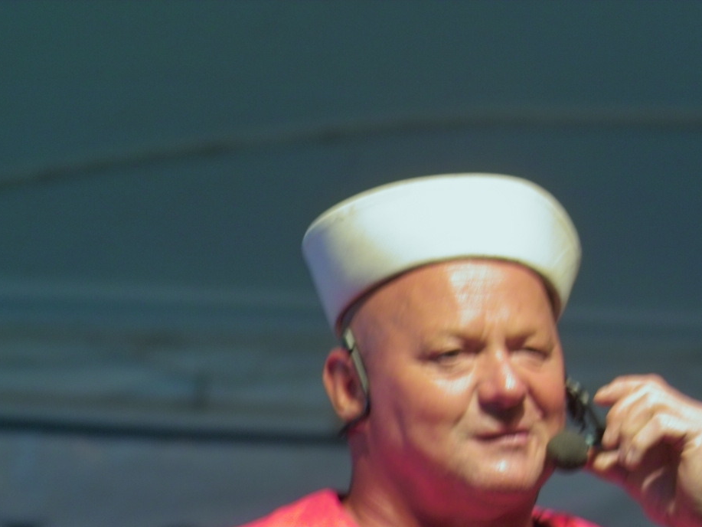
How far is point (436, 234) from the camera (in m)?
6.715
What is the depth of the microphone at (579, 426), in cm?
666.0
